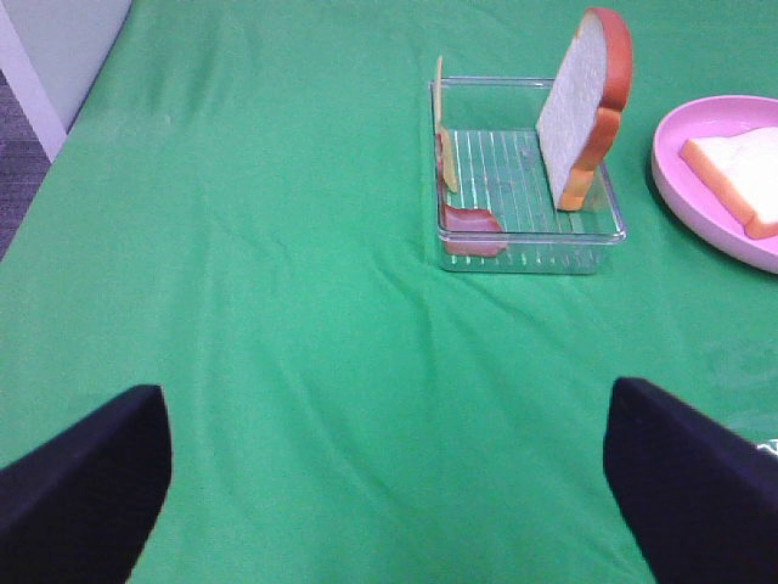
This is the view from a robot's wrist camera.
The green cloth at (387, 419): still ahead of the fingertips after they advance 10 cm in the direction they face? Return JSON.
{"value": true}

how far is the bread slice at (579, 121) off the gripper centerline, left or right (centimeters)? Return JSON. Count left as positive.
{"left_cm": -15.3}

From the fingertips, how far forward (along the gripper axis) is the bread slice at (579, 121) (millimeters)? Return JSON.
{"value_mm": 369}

